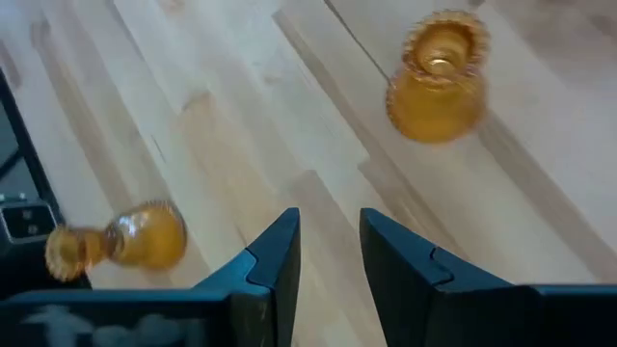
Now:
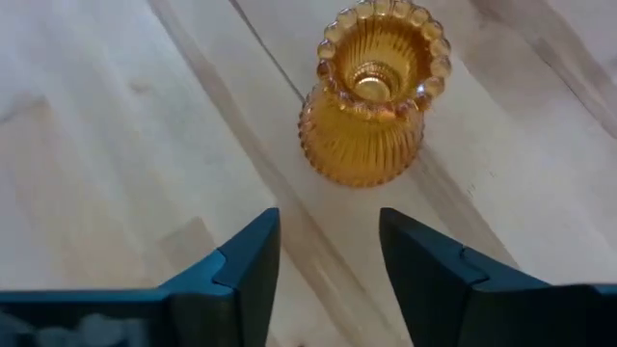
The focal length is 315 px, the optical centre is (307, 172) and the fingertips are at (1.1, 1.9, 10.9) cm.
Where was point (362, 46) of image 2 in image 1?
[432, 40]
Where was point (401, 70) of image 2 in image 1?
[459, 53]
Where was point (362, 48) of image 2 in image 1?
[432, 41]
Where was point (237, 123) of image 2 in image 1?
[340, 101]
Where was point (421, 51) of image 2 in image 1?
[470, 40]
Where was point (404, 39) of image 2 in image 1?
[458, 33]
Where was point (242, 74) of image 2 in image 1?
[343, 65]
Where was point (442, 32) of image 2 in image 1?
[483, 27]
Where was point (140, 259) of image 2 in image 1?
[274, 198]
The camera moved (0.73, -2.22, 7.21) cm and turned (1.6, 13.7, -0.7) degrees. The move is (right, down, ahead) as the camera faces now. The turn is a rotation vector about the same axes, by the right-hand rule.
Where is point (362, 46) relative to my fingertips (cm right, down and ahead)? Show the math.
Same point in image 1: (432, 40)
Lens distortion: small, but the point shifts too little to triangulate reliably
Estimated depth ~ 9.3 cm
Right of the camera = (x - centre x) * depth / focal length = (362 - 307) * 9.3 / 315 = 1.6 cm
Down from the camera = (y - centre y) * depth / focal length = (46 - 172) * 9.3 / 315 = -3.7 cm
From the fingertips = (right, down, depth) - fingertips = (1.6, -3.7, 9.3) - (1.1, 1.9, 10.9) = (0.5, -5.6, -1.6) cm
Would the fingertips close on that exact spot? no
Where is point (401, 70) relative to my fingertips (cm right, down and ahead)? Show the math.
Same point in image 1: (459, 53)
Lens distortion: small
Without the rotation = (459, 53) rotated by (-1.6, -13.7, 0.7) degrees = (375, 73)
Shift in x = 375 - 401 = -26 px
Pixels from centre = 375 - 307 = 68 px
Depth = (focal length * move right - pixels from centre * move ahead) / shift = (315 * 0.73 - 68 * 7.21) / (-26) = (229.95 - 490.28) / (-26) = -260.33 / (-26) = 10.0 cm
Right of the camera = (x - centre x) * depth / focal length = (401 - 307) * 10.0 / 315 = 3.0 cm
Down from the camera = (y - centre y) * depth / focal length = (70 - 172) * 10.0 / 315 = -3.2 cm
From the fingertips = (right, down, depth) - fingertips = (3.0, -3.2, 10.0) - (1.1, 1.9, 10.9) = (1.9, -5.1, -0.9) cm
Would the fingertips close on that exact spot? no
